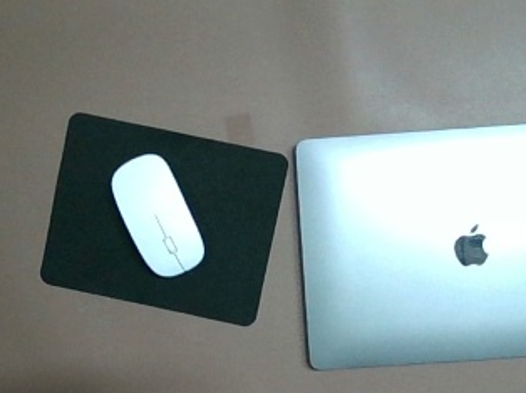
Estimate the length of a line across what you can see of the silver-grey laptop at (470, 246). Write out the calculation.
True size ≈ 21.0 cm
Edges: (462, 128), (478, 359)
Size in the image = √((478 − 462)² + (359 − 128)²) = 232 px
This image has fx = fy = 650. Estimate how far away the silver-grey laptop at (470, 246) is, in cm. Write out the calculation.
Depth = focal length × true size / size in the image = 650 × 21.0 / 232 = 58.8 cm
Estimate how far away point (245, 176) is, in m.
0.598
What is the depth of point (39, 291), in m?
0.613
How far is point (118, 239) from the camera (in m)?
0.605
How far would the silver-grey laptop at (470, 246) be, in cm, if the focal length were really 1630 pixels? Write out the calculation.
Depth = focal length × true size / size in the image = 1630 × 21.0 / 232 = 147.5 cm
